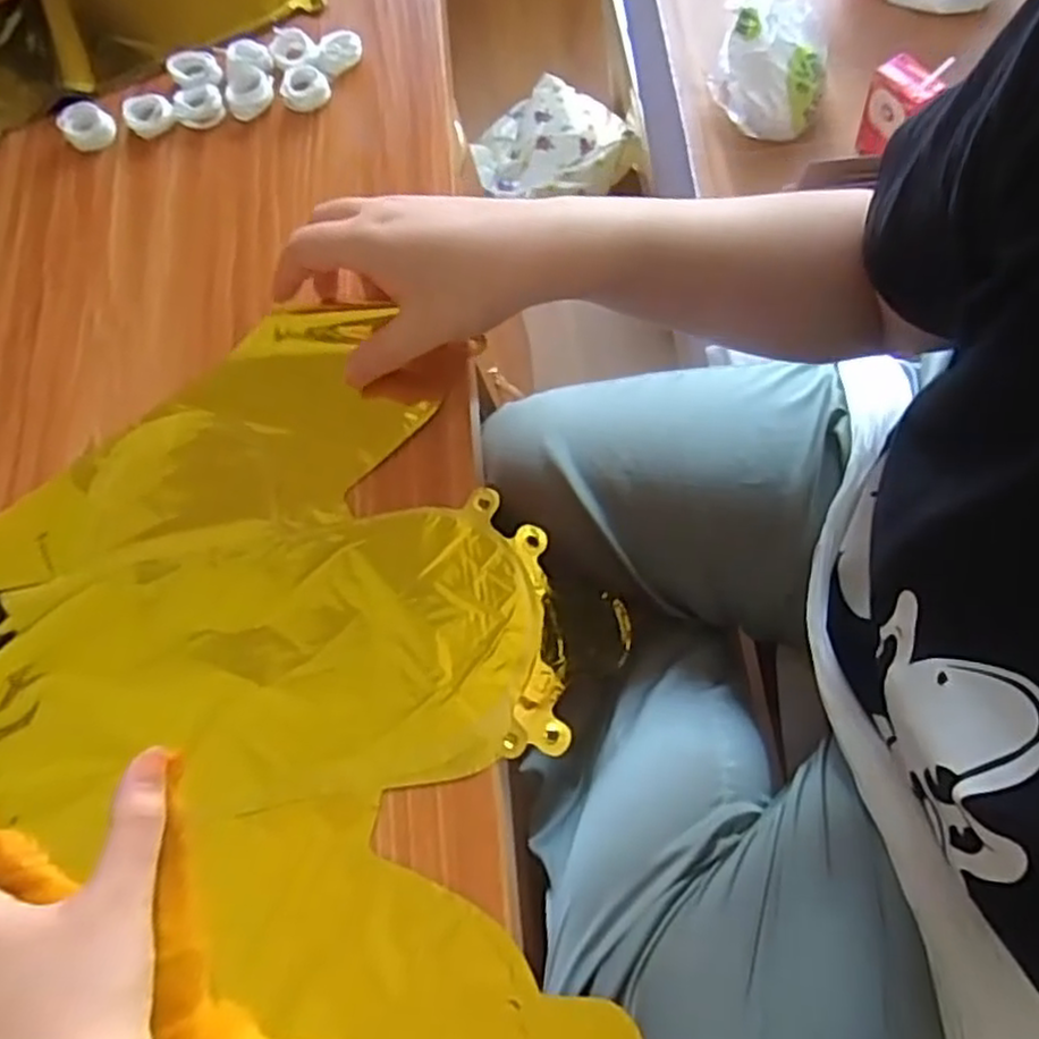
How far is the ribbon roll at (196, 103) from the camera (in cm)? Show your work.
Opposite edges: (172, 106), (225, 106)
Physical span ≈ 3.4 cm
Apparent span = 225 − 172 = 53 px
Focal length ≈ 790 px
Distance = focal length × physical span ÷ apparent span = 790 × 3.4 ÷ 53 = 50.7 cm
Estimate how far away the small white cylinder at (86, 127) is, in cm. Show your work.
Opposite edges: (56, 126), (117, 126)
Physical span ≈ 3.9 cm
Apparent span = 117 − 56 = 61 px
Distance = focal length × physical span ÷ apparent span = 790 × 3.9 ÷ 61 = 50.5 cm
